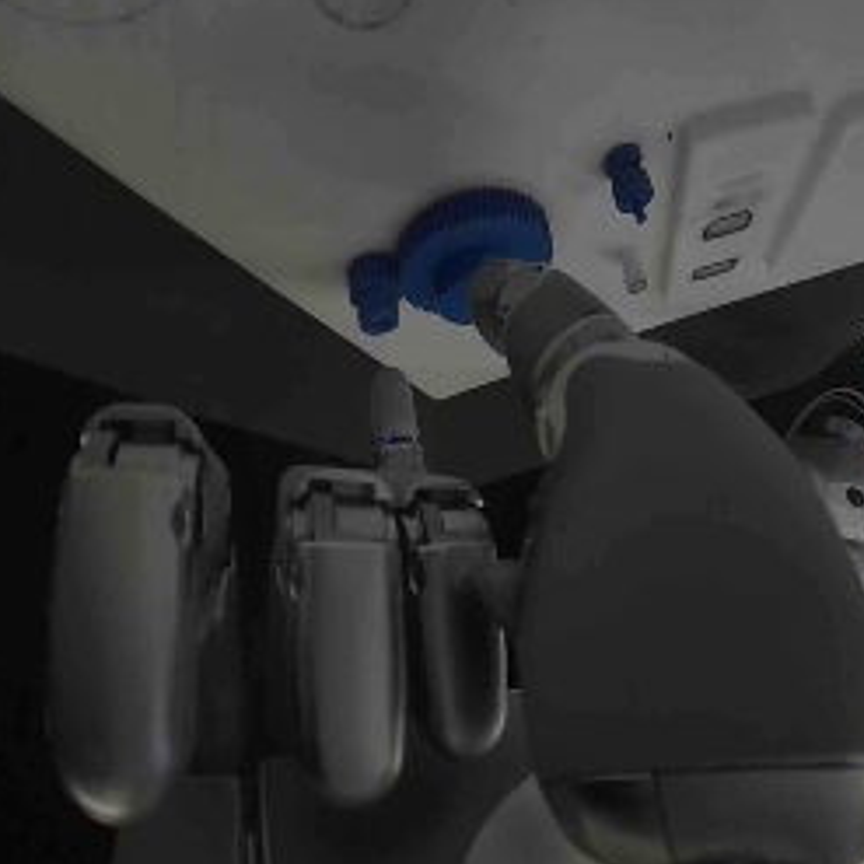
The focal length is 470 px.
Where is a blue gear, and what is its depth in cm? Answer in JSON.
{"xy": [449, 236], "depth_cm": 15.5}
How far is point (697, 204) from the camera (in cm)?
17.3
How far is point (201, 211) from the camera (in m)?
0.126
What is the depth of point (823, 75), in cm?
12.3
